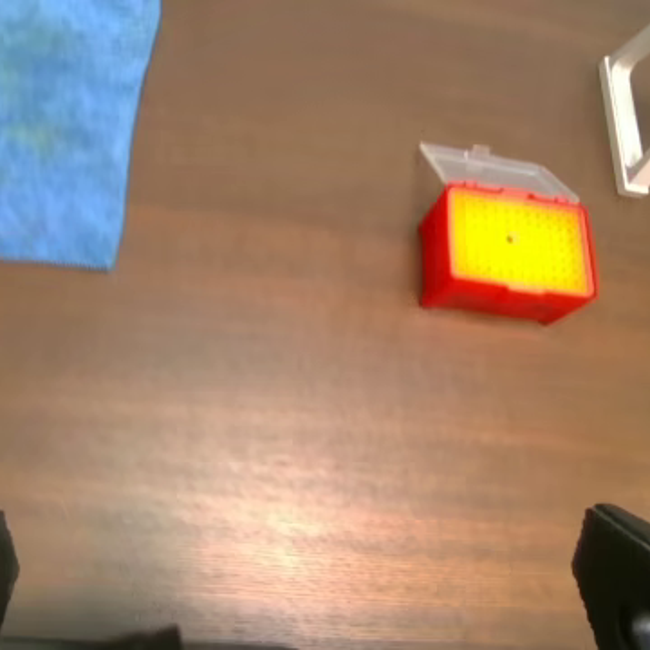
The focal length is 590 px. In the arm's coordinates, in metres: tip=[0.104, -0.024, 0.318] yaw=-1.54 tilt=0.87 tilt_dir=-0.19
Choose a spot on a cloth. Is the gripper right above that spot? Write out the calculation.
Cloth: at (17, 192)
Going straight down, the gripper lands at: (189, 550)
Error right in the picture ~ -0.155 m
Error up in the picture ~ 0.252 m
Picture right, in the arm's axes = (cos(yaw), sin(yaw)) = (cos(-1.54), sin(-1.54)) = (0.031, -1.000)
Picture up, in the arm's axes = (-sin(yaw), cos(yaw)) = (1.000, 0.031)
Move = error right * picture right + error up * picture up = -0.155 * (0.031, -1.000) + 0.252 * (1.000, 0.031) = (0.247, 0.163) m
Goal = tip + move = (0.104, -0.024) + (0.247, 0.163) = (0.351, 0.139) m
Length of the move = sqrt(0.247**2 + 0.163**2) = 0.296 m
Lined up (within 0.02 m)? 0.296 >= 0.02, so no
